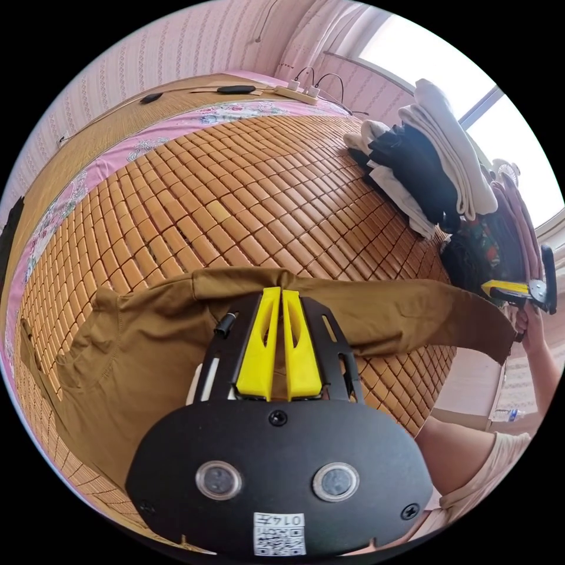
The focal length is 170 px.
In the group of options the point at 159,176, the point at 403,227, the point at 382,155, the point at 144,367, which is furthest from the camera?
the point at 403,227

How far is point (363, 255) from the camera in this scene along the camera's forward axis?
28.3 cm

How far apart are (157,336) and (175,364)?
0.040 meters

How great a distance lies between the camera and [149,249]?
0.188 m

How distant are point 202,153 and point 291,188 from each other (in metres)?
0.208

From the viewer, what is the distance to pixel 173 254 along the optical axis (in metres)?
0.198

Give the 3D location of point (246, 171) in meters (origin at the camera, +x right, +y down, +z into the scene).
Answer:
(-0.072, -0.219, 0.264)

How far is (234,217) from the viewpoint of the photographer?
234mm

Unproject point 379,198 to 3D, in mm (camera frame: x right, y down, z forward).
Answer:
(247, -233, 355)

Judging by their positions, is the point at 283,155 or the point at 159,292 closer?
the point at 159,292

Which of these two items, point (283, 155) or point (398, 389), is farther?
point (283, 155)

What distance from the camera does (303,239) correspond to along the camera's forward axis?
0.838 ft

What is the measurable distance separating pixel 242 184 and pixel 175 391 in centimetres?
33.2

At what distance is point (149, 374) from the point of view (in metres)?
0.150

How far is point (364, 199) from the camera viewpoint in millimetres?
331

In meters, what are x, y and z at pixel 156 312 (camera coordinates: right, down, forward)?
(-0.159, 0.031, 0.167)

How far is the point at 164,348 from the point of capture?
0.164 metres

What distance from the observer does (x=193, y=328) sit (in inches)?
7.07

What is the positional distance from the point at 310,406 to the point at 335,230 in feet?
0.931

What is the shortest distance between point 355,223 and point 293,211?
0.130 m

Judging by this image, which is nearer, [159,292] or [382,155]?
[159,292]

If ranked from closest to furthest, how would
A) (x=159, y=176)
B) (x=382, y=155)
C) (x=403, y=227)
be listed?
(x=159, y=176) < (x=382, y=155) < (x=403, y=227)
